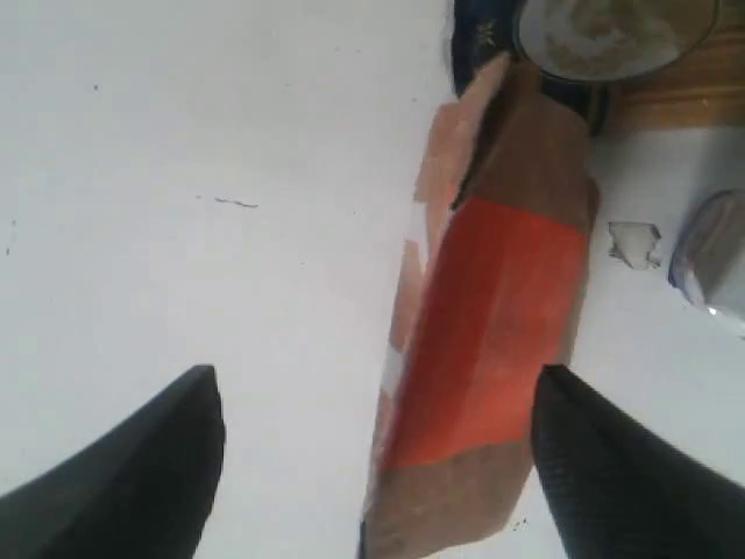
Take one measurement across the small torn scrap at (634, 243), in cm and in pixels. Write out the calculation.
Real size ~ 2.0 cm
Endpoints: (634, 223), (634, 269)
Apparent size = 269 - 223 = 46 px
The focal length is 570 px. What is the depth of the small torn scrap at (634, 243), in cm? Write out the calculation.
Depth = focal length * real size / apparent size = 570 * 2.0 / 46 = 24.8 cm
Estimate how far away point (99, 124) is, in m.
0.373
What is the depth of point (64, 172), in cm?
38.7
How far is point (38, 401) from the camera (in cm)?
40.3
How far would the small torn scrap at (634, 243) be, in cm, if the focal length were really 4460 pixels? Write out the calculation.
Depth = focal length * real size / apparent size = 4460 * 2.0 / 46 = 193.9 cm
